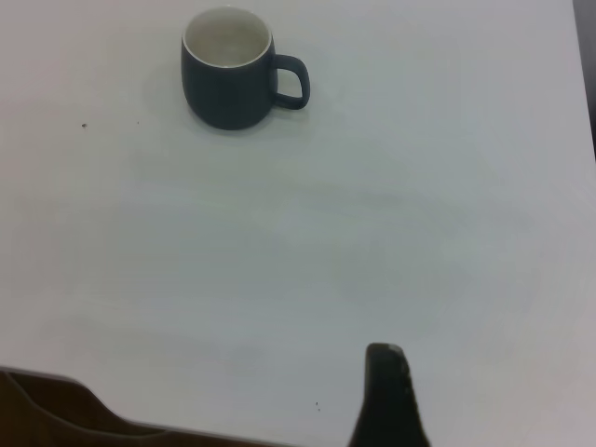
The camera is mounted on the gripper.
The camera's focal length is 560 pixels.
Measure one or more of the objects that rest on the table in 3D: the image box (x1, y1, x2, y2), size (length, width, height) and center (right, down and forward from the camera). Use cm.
dark gray mug: [182, 7, 310, 129], [11.5, 9.1, 8.2], [-5.6, -14.3, 55.7] cm

